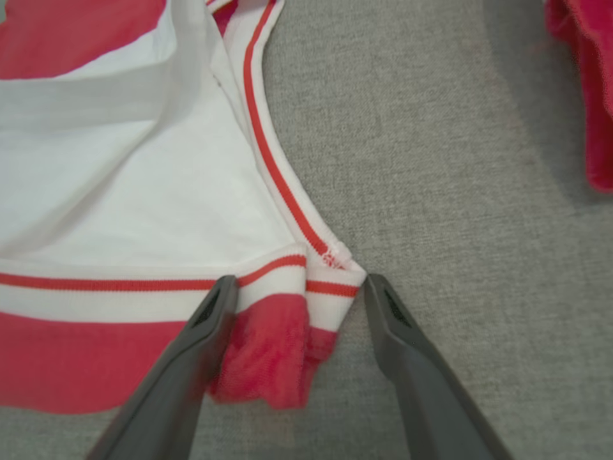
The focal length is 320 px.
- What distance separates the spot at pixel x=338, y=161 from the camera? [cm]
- 10.6 cm, roughly.
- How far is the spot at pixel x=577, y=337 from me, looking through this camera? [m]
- 0.077 m.
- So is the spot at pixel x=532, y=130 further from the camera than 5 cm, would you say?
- yes
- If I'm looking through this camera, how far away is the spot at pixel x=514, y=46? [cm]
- It's roughly 10.8 cm from the lens.
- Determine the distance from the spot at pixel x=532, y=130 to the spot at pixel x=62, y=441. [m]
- They're about 0.181 m apart.
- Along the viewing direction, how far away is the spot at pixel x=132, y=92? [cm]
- That's 12.1 cm.
